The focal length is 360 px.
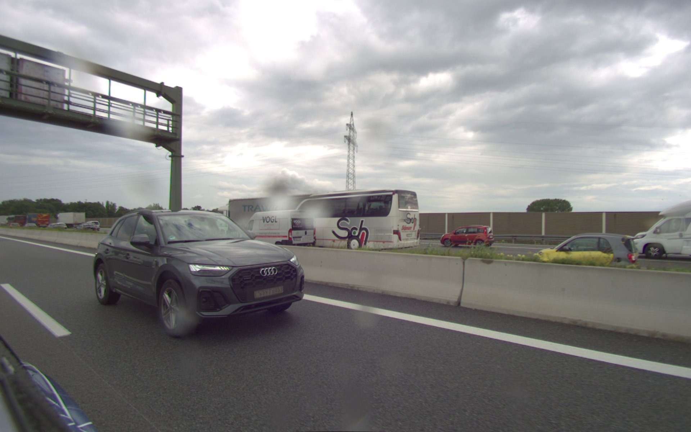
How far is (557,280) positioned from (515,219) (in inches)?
1426

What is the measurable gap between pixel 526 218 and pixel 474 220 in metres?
5.22

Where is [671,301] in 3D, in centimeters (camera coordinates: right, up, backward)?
(410, -105, -445)

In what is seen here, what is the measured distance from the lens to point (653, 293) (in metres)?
4.60

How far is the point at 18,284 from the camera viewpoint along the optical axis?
8533mm

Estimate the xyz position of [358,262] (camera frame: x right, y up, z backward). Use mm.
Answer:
(402, -1009, -7724)

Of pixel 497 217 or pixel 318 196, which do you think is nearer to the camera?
pixel 318 196

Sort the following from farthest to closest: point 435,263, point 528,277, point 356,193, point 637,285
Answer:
1. point 356,193
2. point 435,263
3. point 528,277
4. point 637,285

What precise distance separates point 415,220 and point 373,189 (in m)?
3.08

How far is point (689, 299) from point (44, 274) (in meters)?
14.2

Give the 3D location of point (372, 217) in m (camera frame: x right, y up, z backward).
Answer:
(1.80, -0.17, -19.87)

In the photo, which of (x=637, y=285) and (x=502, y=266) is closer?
(x=637, y=285)

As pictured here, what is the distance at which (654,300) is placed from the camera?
4530 mm

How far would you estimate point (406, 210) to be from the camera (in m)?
18.5

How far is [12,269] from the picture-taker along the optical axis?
11603 millimetres

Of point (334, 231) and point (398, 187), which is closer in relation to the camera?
point (398, 187)

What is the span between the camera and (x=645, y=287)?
15.2 ft

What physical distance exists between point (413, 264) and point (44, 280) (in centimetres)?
943

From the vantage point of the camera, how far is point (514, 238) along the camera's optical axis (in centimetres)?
2913

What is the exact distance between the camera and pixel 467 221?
40891 millimetres

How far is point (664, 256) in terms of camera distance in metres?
9.46

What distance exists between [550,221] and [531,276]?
35793 millimetres

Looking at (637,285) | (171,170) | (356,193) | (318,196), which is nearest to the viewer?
(637,285)
